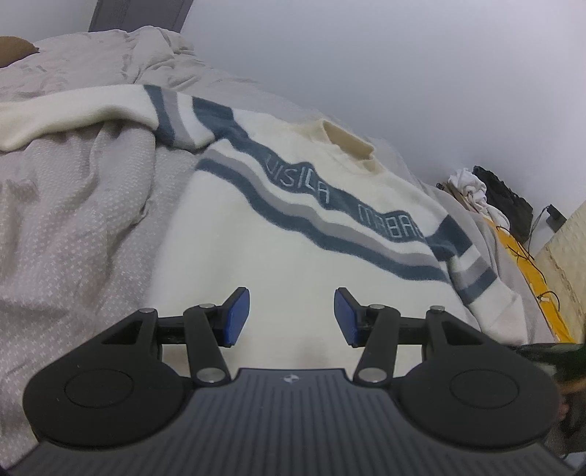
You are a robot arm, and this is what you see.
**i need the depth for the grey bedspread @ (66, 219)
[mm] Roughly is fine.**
175 mm.

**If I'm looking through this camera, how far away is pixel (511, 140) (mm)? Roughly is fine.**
1097 mm.

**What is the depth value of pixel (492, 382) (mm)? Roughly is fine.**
49 mm.

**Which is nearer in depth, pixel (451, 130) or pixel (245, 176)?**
Pixel (245, 176).

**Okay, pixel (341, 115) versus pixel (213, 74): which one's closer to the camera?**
Pixel (213, 74).

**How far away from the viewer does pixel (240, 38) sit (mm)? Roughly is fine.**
1086 mm.

